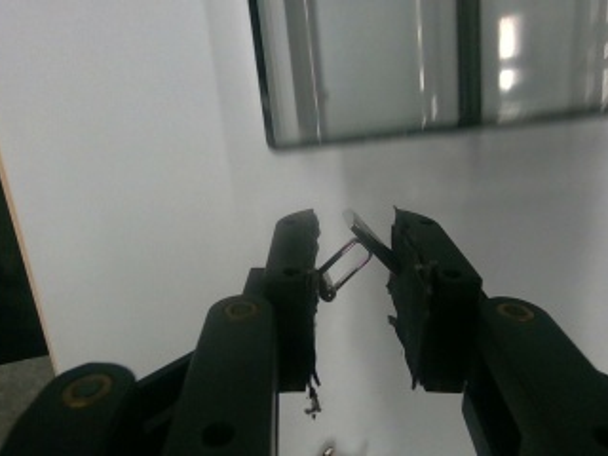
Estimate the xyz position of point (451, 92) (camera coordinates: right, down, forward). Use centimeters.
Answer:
(5.2, -4.8, 14.4)

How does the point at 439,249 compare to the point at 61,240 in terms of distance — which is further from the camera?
the point at 61,240

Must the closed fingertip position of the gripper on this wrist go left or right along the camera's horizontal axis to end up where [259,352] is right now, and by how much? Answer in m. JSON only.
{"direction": "left", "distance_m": 0.018}

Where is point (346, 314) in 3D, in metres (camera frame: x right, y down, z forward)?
(0.017, 0.035, 0.166)

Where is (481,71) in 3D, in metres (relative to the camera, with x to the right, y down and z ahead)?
(0.062, -0.054, 0.141)

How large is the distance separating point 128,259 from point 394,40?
0.423 feet

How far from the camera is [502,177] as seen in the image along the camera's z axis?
0.150 m

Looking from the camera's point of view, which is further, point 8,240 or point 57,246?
point 8,240

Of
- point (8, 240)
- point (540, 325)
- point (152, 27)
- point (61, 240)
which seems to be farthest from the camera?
point (8, 240)

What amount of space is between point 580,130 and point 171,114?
147 millimetres

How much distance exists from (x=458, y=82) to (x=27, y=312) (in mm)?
246

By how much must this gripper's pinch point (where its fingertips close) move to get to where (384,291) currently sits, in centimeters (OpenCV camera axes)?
(2.1, 1.9, 5.1)

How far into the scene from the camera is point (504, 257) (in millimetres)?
157

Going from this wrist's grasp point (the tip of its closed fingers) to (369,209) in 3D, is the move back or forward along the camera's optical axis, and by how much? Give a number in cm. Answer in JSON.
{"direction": "forward", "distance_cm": 4.3}

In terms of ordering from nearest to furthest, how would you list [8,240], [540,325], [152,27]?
1. [540,325]
2. [152,27]
3. [8,240]

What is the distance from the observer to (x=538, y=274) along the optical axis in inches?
6.23

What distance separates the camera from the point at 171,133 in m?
0.152

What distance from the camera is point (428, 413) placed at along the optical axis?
6.92 inches

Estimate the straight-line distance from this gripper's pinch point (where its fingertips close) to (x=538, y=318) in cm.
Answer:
5.2

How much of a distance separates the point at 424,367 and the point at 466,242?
3.52 inches

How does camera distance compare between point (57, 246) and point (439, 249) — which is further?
point (57, 246)

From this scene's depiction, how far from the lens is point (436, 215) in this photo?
0.155 metres

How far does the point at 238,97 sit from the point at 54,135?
0.071 meters

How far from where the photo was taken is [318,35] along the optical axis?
0.141 metres

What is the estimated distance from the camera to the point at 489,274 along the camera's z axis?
15.9 cm

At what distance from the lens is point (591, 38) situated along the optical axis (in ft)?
0.450
